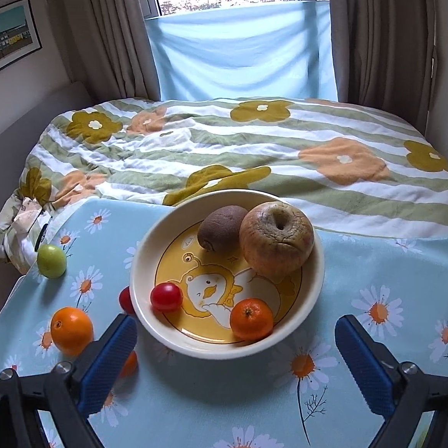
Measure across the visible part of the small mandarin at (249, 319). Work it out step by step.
True size ≈ 3.8 cm
Edges: (229, 322), (273, 317)
Apparent size = √((273 − 229)² + (322 − 317)²) = 44 px
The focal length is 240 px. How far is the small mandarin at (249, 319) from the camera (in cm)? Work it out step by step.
Distance = focal length × true size / apparent size = 240 × 3.8 / 44 = 20.7 cm
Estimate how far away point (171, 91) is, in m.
1.31
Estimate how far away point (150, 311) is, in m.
0.22
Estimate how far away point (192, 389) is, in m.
0.19
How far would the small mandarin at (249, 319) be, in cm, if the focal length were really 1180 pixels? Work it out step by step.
Distance = focal length × true size / apparent size = 1180 × 3.8 / 44 = 101.9 cm
